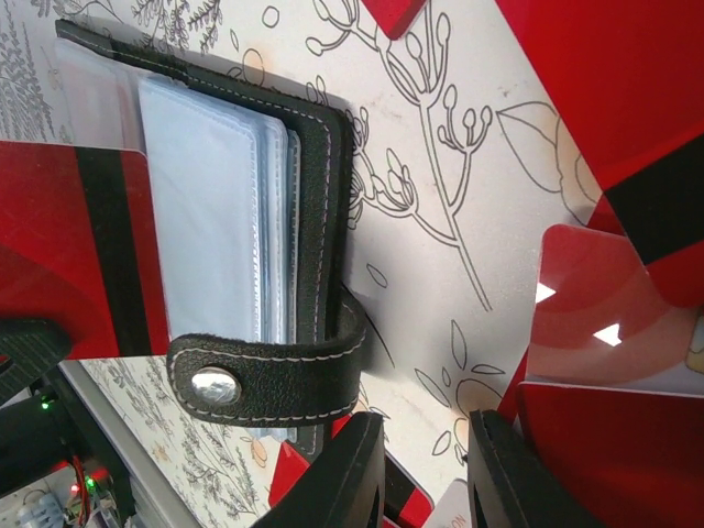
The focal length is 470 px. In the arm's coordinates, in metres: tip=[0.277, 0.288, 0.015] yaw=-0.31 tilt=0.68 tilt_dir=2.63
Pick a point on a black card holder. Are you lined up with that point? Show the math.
Black card holder: at (296, 380)
Where the gripper would land if it went straight down: (457, 416)
Error right in the image ≈ -0.022 m
Error up in the image ≈ 0.012 m
Image right, in the arm's axes = (cos(yaw), sin(yaw)) = (cos(-0.31), sin(-0.31)) = (0.952, -0.305)
Image up, in the arm's axes = (-sin(yaw), cos(yaw)) = (0.305, 0.952)
Move = error right · image right + error up · image up = -0.022 · (0.952, -0.305) + 0.012 · (0.305, 0.952) = (-0.017, 0.018) m
Target = tip + move = (0.277, 0.288) + (-0.017, 0.018) = (0.260, 0.306) m
Length of the move = √((-0.017)² + 0.018²) = 0.025 m
Lined up (within 0.02 m)? 0.025 ≥ 0.02, so no
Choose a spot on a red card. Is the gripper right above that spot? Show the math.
Red card: at (56, 255)
Where the gripper would land if it went straight down: (457, 416)
Error right in the image ≈ -0.128 m
Error up in the image ≈ 0.023 m
Image right, in the arm's axes = (cos(yaw), sin(yaw)) = (cos(-0.31), sin(-0.31)) = (0.952, -0.305)
Image up, in the arm's axes = (-sin(yaw), cos(yaw)) = (0.305, 0.952)
Move = error right · image right + error up · image up = -0.128 · (0.952, -0.305) + 0.023 · (0.305, 0.952) = (-0.115, 0.061) m
Target = tip + move = (0.277, 0.288) + (-0.115, 0.061) = (0.162, 0.349) m
Length of the move = √((-0.115)² + 0.061²) = 0.130 m
Lined up (within 0.02 m)? 0.130 ≥ 0.02, so no
